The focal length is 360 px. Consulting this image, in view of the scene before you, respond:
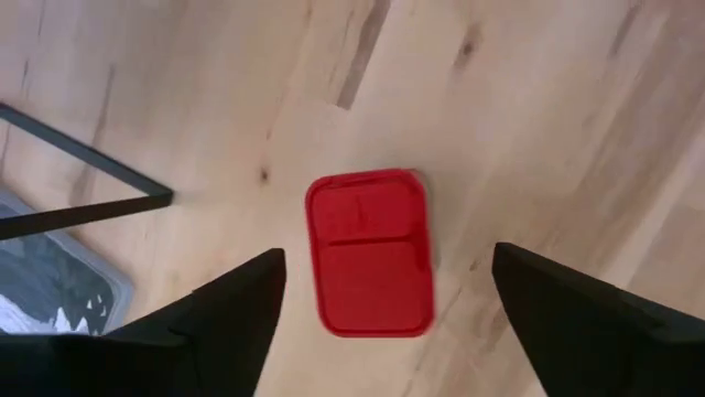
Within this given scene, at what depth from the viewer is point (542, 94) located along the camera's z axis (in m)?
0.190

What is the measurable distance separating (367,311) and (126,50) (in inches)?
9.89

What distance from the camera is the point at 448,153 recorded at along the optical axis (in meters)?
0.205

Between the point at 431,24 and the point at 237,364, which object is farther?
the point at 431,24

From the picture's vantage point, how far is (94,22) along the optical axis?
255 mm

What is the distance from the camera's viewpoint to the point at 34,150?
27.9 centimetres

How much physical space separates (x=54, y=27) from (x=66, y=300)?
207mm

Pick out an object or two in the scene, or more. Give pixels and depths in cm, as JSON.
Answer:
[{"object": "red tin", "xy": [369, 253], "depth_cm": 13.7}]

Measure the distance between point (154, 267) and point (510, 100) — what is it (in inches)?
10.40

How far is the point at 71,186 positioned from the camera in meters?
0.274

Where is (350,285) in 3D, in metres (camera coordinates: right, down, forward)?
(-0.002, 0.032, 0.140)

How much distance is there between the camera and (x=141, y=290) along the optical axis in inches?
10.53

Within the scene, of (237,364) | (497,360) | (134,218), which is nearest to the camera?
(237,364)

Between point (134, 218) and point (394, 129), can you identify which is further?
point (134, 218)

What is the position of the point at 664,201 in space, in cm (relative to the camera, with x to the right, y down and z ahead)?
(15.9, 0.0, 18.2)

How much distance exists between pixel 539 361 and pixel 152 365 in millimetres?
83

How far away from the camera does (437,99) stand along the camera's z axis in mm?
204

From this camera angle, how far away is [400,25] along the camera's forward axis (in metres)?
0.205
